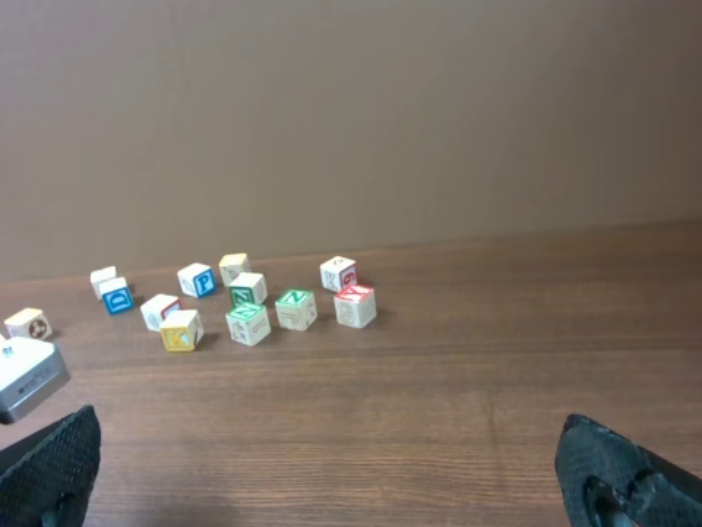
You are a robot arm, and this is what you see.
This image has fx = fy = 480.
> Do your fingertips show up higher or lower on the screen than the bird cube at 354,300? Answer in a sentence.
The fingertips are lower in the frame.
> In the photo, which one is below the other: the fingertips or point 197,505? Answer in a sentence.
In the photo, point 197,505 is below the fingertips.
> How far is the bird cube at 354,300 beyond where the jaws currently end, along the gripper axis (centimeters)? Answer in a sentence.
I'd say 33.1 centimetres.
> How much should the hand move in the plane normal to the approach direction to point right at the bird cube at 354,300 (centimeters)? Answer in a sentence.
The sideways and vertical offset from the gripper's axis to the bird cube at 354,300 is 2.3 centimetres right and 15.3 centimetres down.
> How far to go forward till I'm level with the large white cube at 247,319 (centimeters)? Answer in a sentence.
I'd say 32.1 centimetres.
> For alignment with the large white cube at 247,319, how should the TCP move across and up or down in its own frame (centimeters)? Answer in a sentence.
It's 8.0 centimetres left and 16.9 centimetres down in the gripper's frame.
